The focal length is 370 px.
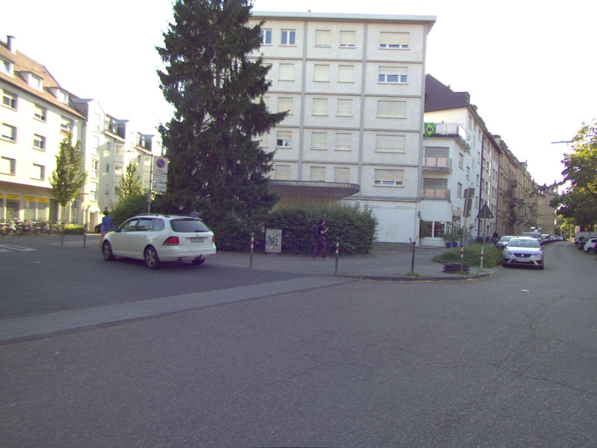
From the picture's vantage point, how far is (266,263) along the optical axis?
1170 cm

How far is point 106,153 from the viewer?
47938mm

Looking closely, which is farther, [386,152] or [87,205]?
[87,205]

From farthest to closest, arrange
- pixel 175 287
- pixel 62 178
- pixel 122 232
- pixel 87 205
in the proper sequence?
1. pixel 87 205
2. pixel 62 178
3. pixel 122 232
4. pixel 175 287

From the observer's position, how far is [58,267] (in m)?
9.19

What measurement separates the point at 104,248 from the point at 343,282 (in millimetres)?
7725

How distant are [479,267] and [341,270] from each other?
7.04 m

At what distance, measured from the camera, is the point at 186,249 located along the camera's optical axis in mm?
9936

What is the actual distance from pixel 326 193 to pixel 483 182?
3769cm

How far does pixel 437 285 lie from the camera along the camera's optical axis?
9.53 metres

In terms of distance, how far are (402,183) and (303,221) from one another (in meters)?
18.1

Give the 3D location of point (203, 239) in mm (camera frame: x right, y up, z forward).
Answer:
(-2723, -429, 10503)

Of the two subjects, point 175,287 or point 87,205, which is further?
point 87,205

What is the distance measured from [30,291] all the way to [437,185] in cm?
3541

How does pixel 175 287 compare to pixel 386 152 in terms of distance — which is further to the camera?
pixel 386 152

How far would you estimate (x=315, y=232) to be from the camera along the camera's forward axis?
15.5 meters

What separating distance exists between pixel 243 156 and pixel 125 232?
25.0ft

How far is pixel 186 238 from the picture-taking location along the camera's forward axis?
10.0 meters

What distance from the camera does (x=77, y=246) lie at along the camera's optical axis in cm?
1539

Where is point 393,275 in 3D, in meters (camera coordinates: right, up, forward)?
(2.82, -1.48, 10.93)

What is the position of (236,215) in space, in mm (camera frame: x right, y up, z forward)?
(-2793, 383, 16602)

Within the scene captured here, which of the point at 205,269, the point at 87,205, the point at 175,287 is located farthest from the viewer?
the point at 87,205

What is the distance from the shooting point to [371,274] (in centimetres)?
1083
